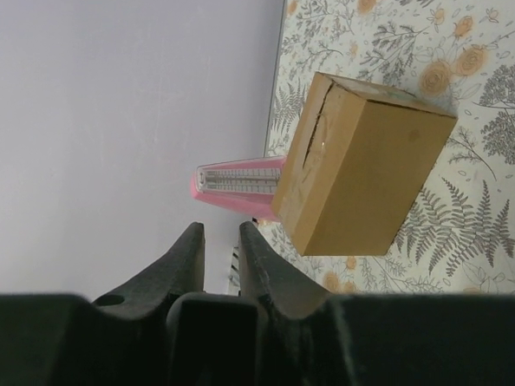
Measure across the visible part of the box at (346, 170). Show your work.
Actual size ≈ 14.6 cm
Edge pixels: (289, 151), (416, 194)
Apparent size = √((416 - 289)² + (194 - 151)²) = 134 px
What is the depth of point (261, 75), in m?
0.848
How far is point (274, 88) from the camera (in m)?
0.794
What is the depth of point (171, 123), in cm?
79.8
